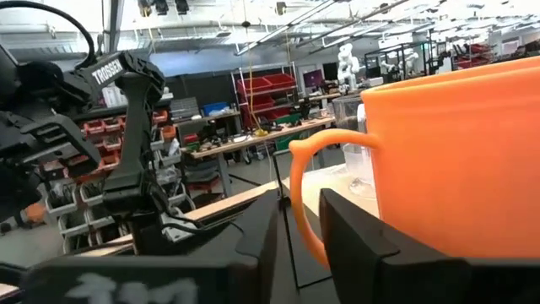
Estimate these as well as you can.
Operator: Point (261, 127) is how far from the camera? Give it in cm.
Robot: 225.4 cm
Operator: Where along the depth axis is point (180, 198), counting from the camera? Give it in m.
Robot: 1.848 m
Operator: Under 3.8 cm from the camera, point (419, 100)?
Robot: Nope
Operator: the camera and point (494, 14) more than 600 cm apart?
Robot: Nope
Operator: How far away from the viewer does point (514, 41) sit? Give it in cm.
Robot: 379.5 cm
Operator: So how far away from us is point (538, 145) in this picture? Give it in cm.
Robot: 6.7 cm
